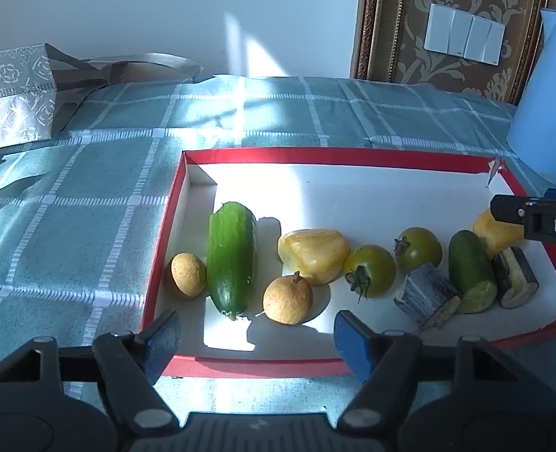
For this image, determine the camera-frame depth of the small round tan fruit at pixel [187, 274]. The z-distance from the camera to the small round tan fruit at pixel [187, 274] is 0.209 meters.
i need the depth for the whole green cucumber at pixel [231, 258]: The z-distance from the camera to the whole green cucumber at pixel [231, 258] is 0.211 meters.
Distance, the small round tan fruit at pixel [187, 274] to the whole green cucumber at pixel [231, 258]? The estimated distance from the whole green cucumber at pixel [231, 258] to the small round tan fruit at pixel [187, 274] is 0.029 meters.
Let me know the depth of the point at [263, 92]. The point at [263, 92] appears at a camera distance of 0.451 meters.
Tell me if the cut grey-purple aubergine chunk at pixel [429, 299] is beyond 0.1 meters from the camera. yep
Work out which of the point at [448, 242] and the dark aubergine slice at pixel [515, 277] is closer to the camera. Of the point at [448, 242] and the dark aubergine slice at pixel [515, 277], the lower depth value goes to the dark aubergine slice at pixel [515, 277].
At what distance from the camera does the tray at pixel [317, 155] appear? Relative to the camera, the tray at pixel [317, 155] sits at a depth of 0.304 meters.
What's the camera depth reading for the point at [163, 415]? The point at [163, 415] lies at roughly 0.059 meters from the camera.
